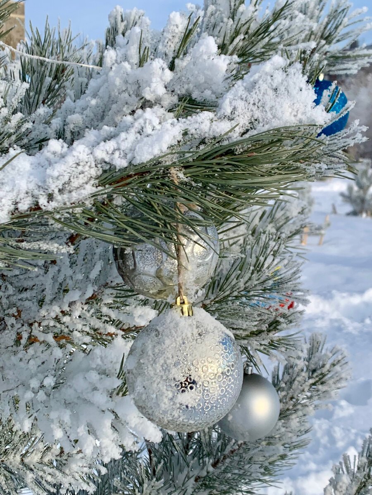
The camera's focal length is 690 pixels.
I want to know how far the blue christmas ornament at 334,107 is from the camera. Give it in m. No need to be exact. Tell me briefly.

The camera sees the blue christmas ornament at 334,107 at a depth of 0.85 m.

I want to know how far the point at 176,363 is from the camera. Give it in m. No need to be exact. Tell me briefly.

The camera sees the point at 176,363 at a depth of 0.70 m.

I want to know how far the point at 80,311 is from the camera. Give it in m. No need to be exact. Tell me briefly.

The camera sees the point at 80,311 at a depth of 0.85 m.

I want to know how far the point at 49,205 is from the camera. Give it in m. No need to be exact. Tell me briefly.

The camera sees the point at 49,205 at a depth of 0.62 m.

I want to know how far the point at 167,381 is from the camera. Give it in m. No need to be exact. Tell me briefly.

The camera sees the point at 167,381 at a depth of 0.69 m.

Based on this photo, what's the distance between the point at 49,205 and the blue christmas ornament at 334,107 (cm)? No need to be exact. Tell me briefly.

Going straight from the point at 49,205 to the blue christmas ornament at 334,107 covers 40 cm.

